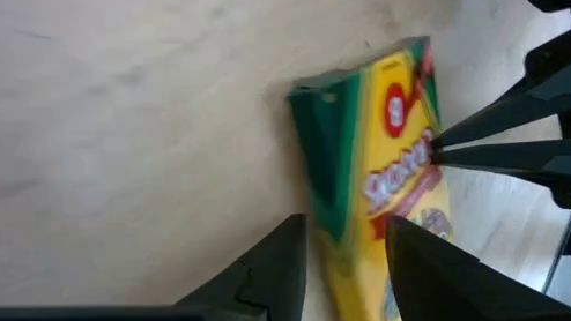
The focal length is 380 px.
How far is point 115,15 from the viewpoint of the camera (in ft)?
0.244

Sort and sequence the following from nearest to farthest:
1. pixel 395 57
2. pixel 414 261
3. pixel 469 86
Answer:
1. pixel 414 261
2. pixel 395 57
3. pixel 469 86

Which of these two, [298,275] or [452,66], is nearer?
[298,275]

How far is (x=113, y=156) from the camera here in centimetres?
7.6

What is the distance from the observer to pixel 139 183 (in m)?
0.080

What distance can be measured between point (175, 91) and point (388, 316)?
0.334ft

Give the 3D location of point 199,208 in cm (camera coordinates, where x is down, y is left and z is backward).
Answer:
(1.1, 2.0, -9.0)

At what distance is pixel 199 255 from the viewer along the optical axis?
0.298 feet

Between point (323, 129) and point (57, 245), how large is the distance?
0.067 m

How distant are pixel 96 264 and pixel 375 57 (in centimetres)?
10.3

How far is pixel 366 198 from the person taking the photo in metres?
0.118

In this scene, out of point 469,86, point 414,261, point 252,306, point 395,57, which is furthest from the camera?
point 469,86

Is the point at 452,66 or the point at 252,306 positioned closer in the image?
the point at 252,306

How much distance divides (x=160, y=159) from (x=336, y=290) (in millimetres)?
73

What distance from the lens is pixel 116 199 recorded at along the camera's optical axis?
77 millimetres

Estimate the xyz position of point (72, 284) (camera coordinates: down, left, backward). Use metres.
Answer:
(0.024, 0.040, -0.073)

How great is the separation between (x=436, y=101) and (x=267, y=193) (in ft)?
0.282

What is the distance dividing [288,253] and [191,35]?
5.3cm

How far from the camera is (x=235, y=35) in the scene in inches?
3.66

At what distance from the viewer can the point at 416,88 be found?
137mm

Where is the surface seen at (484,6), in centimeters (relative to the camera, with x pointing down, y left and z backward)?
(-8.1, -10.5, -18.9)

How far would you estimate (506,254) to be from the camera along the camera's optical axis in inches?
9.32
